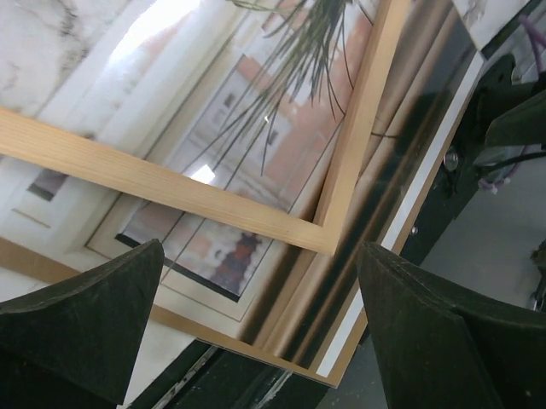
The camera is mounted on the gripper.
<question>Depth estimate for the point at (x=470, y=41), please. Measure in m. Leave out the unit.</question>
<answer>0.376</answer>
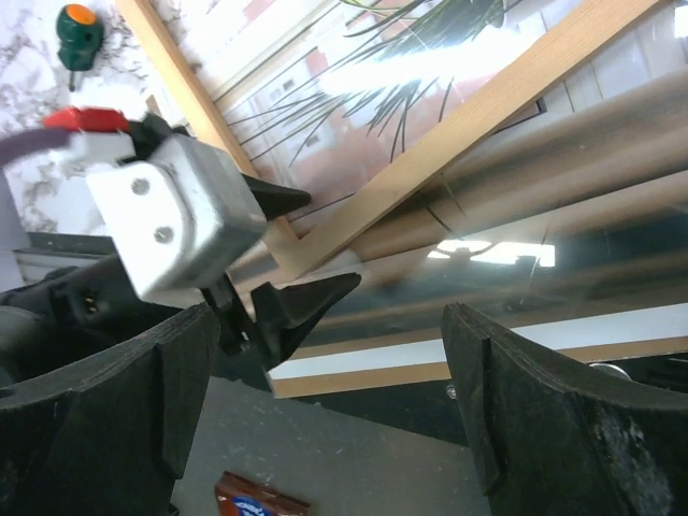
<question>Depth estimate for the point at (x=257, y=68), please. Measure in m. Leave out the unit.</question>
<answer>0.307</answer>
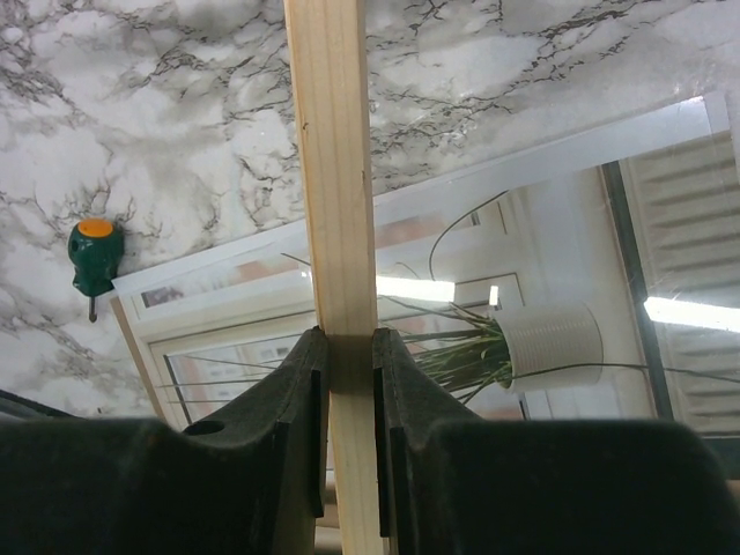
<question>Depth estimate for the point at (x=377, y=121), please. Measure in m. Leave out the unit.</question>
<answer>0.242</answer>
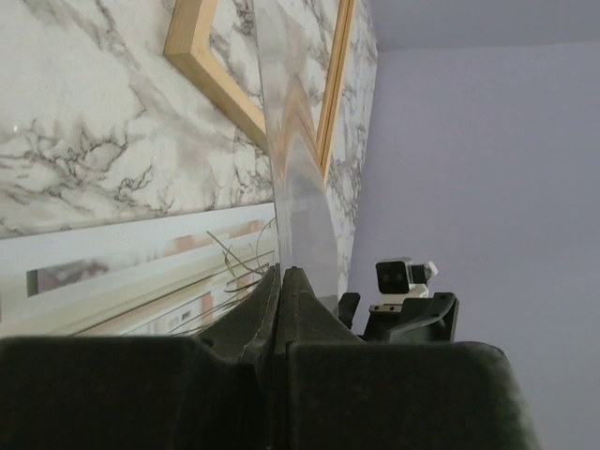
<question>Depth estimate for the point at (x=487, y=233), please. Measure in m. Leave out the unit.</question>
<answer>0.818</answer>
